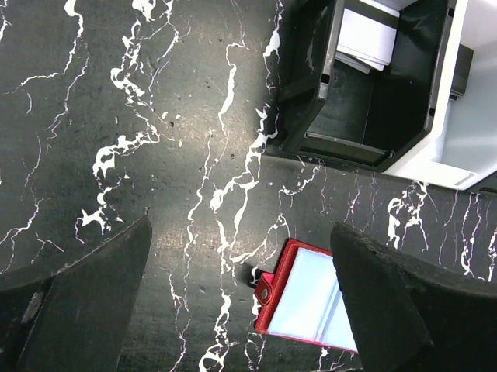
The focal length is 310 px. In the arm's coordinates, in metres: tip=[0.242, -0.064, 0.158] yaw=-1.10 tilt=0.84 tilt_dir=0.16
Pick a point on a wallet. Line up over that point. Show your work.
Wallet: pixel (300, 300)
Spot straight below the gripper: (191, 196)
Error right in the picture ~ 0.113 m
Error up in the picture ~ -0.114 m
Picture right, in the arm's axes = (cos(yaw), sin(yaw)) = (cos(-1.10), sin(-1.10)) = (0.454, -0.891)
Picture up, in the arm's axes = (-sin(yaw), cos(yaw)) = (0.891, 0.454)
Move = error right * picture right + error up * picture up = 0.113 * (0.454, -0.891) + (-0.114) * (0.891, 0.454) = (-0.050, -0.152) m
Goal = tip + move = (0.242, -0.064) + (-0.050, -0.152) = (0.192, -0.216) m
Length of the move = sqrt((-0.050)**2 + (-0.152)**2) = 0.160 m
Already lined up (within 0.02 m)? 0.160 >= 0.02, so no
